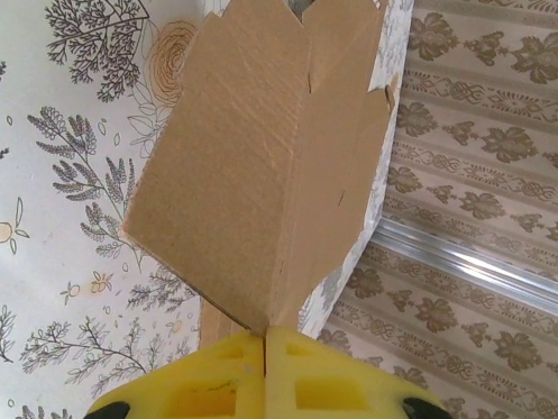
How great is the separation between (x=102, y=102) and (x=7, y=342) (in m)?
0.103

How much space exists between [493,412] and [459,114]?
1.502 feet

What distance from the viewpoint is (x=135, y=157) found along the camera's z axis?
0.197 m

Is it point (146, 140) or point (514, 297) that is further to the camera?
point (514, 297)

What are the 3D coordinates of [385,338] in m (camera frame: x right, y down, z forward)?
(0.185, 0.225, 0.782)

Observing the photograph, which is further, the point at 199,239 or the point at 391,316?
the point at 391,316

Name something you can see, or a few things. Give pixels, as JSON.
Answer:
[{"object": "cardboard", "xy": [276, 145]}]

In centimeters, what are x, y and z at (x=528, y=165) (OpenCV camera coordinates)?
(35.5, -6.3, 63.6)

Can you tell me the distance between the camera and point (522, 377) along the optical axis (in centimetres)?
72.4

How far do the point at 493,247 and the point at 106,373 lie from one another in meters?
0.737

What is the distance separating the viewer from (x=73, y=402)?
0.223 m

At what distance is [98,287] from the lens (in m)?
0.206

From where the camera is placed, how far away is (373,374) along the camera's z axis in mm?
72

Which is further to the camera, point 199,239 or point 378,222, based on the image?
point 378,222

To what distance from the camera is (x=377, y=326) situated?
2.620 ft

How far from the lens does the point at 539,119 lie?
576mm

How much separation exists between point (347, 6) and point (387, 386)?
301mm

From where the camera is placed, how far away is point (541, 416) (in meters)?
0.688
